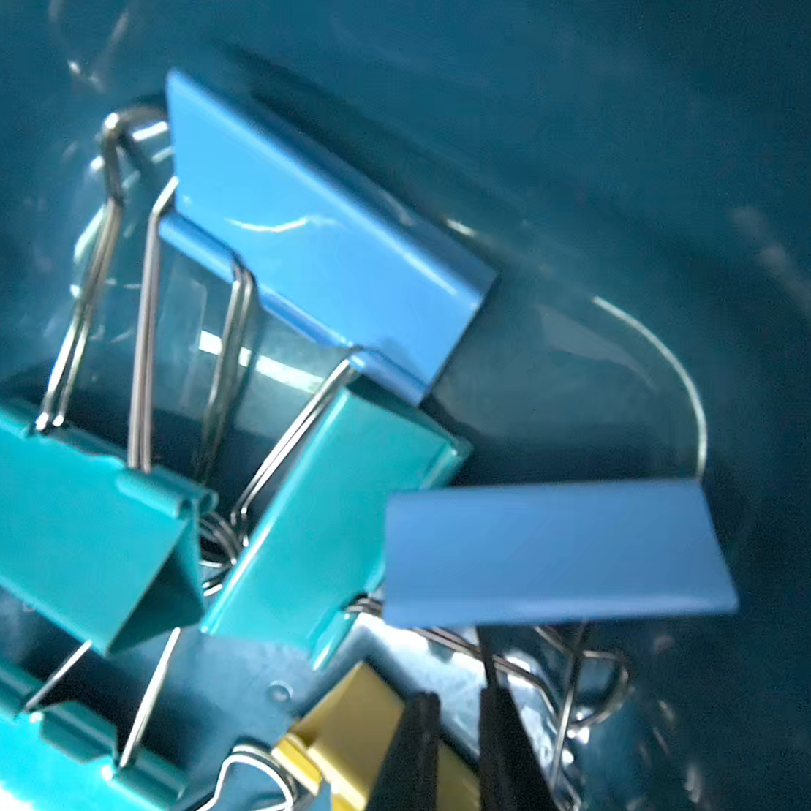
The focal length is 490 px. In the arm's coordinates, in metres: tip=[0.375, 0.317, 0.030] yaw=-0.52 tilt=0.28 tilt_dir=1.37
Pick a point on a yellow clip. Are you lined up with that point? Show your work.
Yellow clip: pixel (333, 747)
Spot straight below the gripper: (458, 682)
Offset right in the image ~ -0.021 m
Offset up in the image ~ -0.001 m
Image right, in the arm's axes = (cos(yaw), sin(yaw)) = (cos(-0.52), sin(-0.52)) = (0.868, -0.497)
Image up, in the arm's axes = (-sin(yaw), cos(yaw)) = (0.497, 0.868)
Move = offset right * image right + offset up * image up = -0.021 * (0.868, -0.497) + (-0.001) * (0.497, 0.868) = (-0.019, 0.010) m
New position = tip + move = (0.375, 0.317) + (-0.019, 0.010) = (0.356, 0.327) m
Distance to move = sqrt((-0.019)**2 + 0.010**2) = 0.021 m
Lined up (within 0.02 m)? 0.021 >= 0.02, so no
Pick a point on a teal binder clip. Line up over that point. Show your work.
Teal binder clip: pixel (59, 513)
Spot straight below the gripper: (458, 682)
Offset right in the image ~ -0.072 m
Offset up in the image ~ 0.039 m
Image right, in the arm's axes = (cos(yaw), sin(yaw)) = (cos(-0.52), sin(-0.52)) = (0.868, -0.497)
Image up, in the arm's axes = (-sin(yaw), cos(yaw)) = (0.497, 0.868)
Move = offset right * image right + offset up * image up = -0.072 * (0.868, -0.497) + 0.039 * (0.497, 0.868) = (-0.043, 0.070) m
New position = tip + move = (0.375, 0.317) + (-0.043, 0.070) = (0.332, 0.387) m
Distance to move = sqrt((-0.043)**2 + 0.070**2) = 0.082 m
Lined up already (within 0.02 m)? 0.082 >= 0.02, so no
